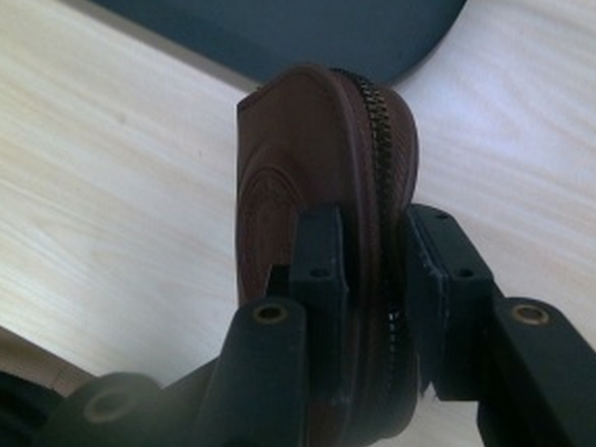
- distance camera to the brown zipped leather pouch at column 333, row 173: 11.7 centimetres
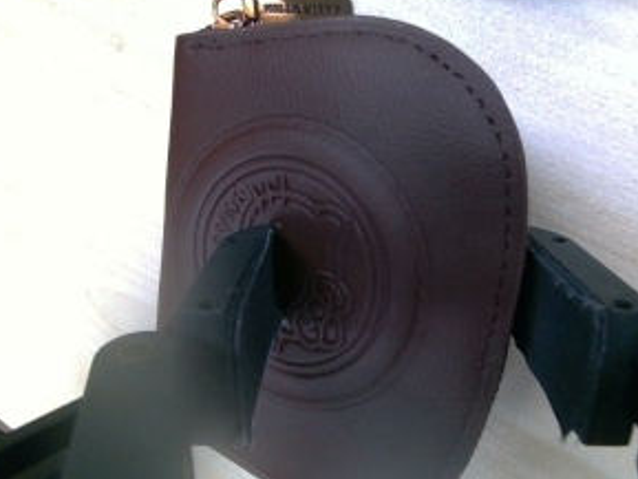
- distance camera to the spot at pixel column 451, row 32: 11.2 centimetres
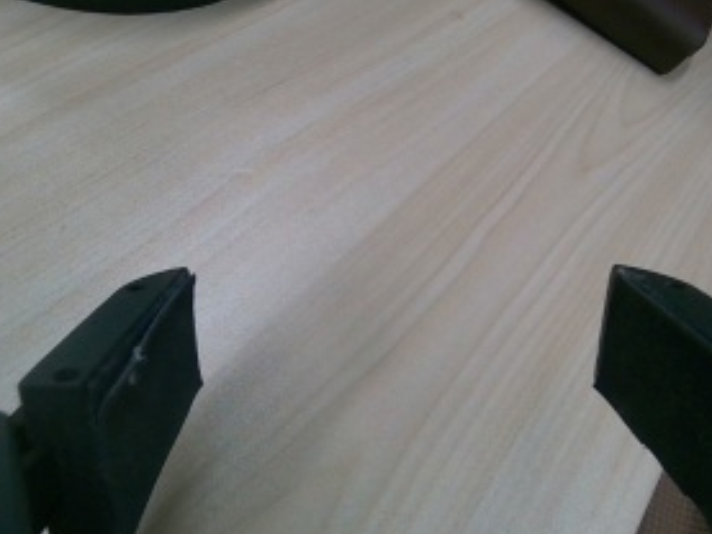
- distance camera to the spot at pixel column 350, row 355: 14.8 centimetres
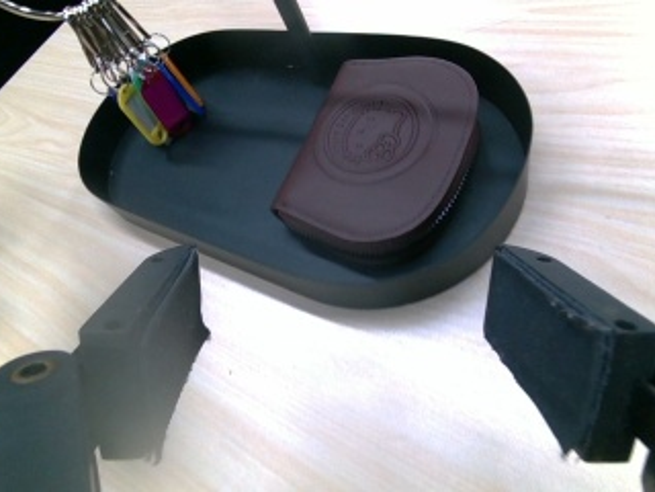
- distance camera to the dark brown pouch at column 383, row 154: 21.5 centimetres
